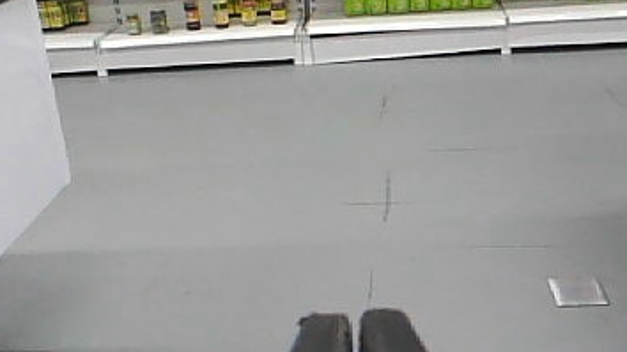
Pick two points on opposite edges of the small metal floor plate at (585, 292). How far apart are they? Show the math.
Physical span ≈ 11.6 cm
Endpoints: (551, 292), (604, 292)
Span in pixels = 604 - 551 = 53 px
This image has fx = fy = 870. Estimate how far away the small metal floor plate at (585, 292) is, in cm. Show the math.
Distance = focal length · physical span / span in pixels = 870 · 11.6 / 53 = 190.4 cm
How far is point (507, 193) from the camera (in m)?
2.506
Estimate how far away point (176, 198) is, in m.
2.628
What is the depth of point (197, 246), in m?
2.316
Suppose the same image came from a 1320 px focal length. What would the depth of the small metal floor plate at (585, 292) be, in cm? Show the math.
Distance = focal length · physical span / span in pixels = 1320 · 11.6 / 53 = 288.9 cm
